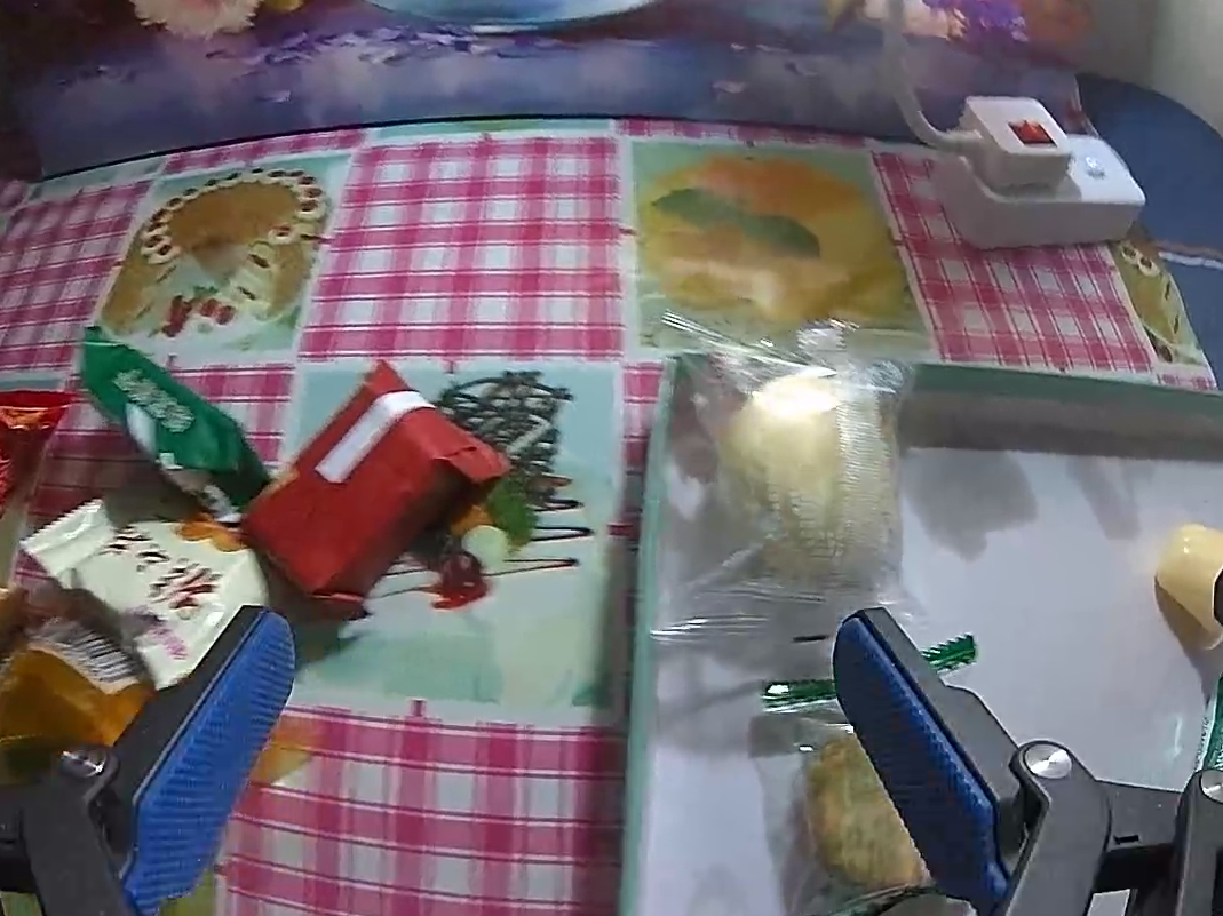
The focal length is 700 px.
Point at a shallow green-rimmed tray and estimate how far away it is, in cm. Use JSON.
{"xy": [998, 399], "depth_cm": 21.7}
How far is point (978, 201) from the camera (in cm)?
25.6
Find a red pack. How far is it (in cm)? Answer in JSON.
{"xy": [380, 506], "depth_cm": 20.4}
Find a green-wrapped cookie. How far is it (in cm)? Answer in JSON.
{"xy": [860, 814], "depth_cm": 15.5}
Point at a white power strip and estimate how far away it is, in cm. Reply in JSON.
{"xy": [1038, 174], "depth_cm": 23.7}
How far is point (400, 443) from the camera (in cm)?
21.3
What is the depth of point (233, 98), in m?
0.309
